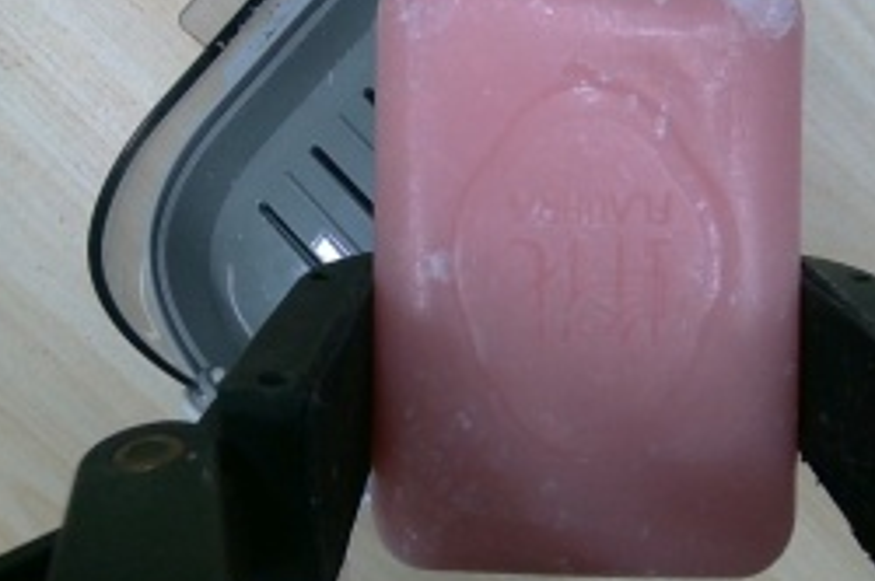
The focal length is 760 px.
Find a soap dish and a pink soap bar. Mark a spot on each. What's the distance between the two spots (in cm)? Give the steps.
Soap dish: at (236, 201), depth ≈ 16.1 cm
Pink soap bar: at (586, 260), depth ≈ 8.5 cm
Offset across the image ≈ 6.8 cm
Depth offset = 16.1 − 8.5 = 7.6 cm
Distance = √(offset across the image² + depth offset²) = √(6.8² + 7.6²) = 10.2 cm
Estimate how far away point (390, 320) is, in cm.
8.9
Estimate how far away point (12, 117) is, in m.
0.18
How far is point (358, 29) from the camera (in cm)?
15.5
